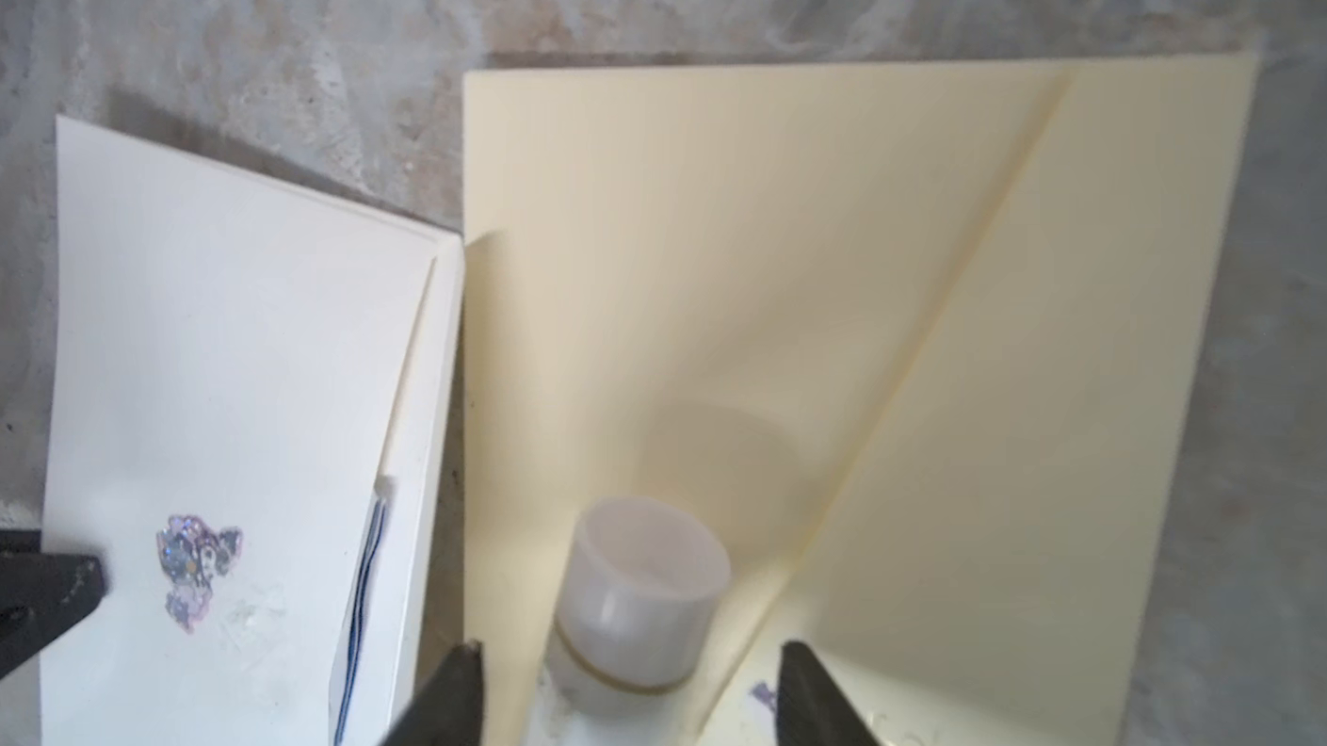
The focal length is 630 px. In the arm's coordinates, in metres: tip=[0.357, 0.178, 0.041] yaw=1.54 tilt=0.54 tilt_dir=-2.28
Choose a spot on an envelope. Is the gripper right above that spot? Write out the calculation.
Envelope: at (839, 294)
Where the gripper would land: (608, 684)
Error right in the picture ≈ 0.028 m
Error up in the picture ≈ 0.054 m
Picture right, in the arm's axes = (cos(yaw), sin(yaw)) = (cos(1.54), sin(1.54)) = (0.031, 1.000)
Picture up, in the arm's axes = (-sin(yaw), cos(yaw)) = (-1.000, 0.031)
Move = error right * picture right + error up * picture up = 0.028 * (0.031, 1.000) + 0.054 * (-1.000, 0.031) = (-0.053, 0.030) m
Target = tip + move = (0.357, 0.178) + (-0.053, 0.030) = (0.304, 0.208) m
Distance to move = sqrt((-0.053)^2 + 0.030^2) = 0.061 m
Lined up (within 0.02 m)? 0.061 >= 0.02, so no
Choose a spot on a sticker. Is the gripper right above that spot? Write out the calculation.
Sticker: at (199, 553)
Where the gripper would land: (608, 684)
Error right in the picture ≈ -0.131 m
Error up in the picture ≈ -0.017 m, after correcting for the viewing angle (in raw pixels, the point is above the landing spot)
Picture right, in the arm's axes = (cos(yaw), sin(yaw)) = (cos(1.54), sin(1.54)) = (0.031, 1.000)
Picture up, in the arm's axes = (-sin(yaw), cos(yaw)) = (-1.000, 0.031)
Move = error right * picture right + error up * picture up = -0.131 * (0.031, 1.000) + (-0.017) * (-1.000, 0.031) = (0.013, -0.132) m
Target = tip + move = (0.357, 0.178) + (0.013, -0.132) = (0.370, 0.046) m
Distance to move = sqrt(0.013^2 + (-0.132)^2) = 0.133 m
Lined up (within 0.02 m)? 0.133 >= 0.02, so no
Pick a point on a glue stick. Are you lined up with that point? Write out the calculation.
Glue stick: at (644, 580)
Where the gripper would land: (608, 684)
Error right in the picture ≈ 0.006 m
Error up in the picture ≈ 0.015 m
Picture right, in the arm's axes = (cos(yaw), sin(yaw)) = (cos(1.54), sin(1.54)) = (0.031, 1.000)
Picture up, in the arm's axes = (-sin(yaw), cos(yaw)) = (-1.000, 0.031)
Move = error right * picture right + error up * picture up = 0.006 * (0.031, 1.000) + 0.015 * (-1.000, 0.031) = (-0.015, 0.006) m
Target = tip + move = (0.357, 0.178) + (-0.015, 0.006) = (0.342, 0.184) m
Distance to move = sqrt((-0.015)^2 + 0.006^2) = 0.016 m
Lined up (within 0.02 m)? 0.016 < 0.02, so yes
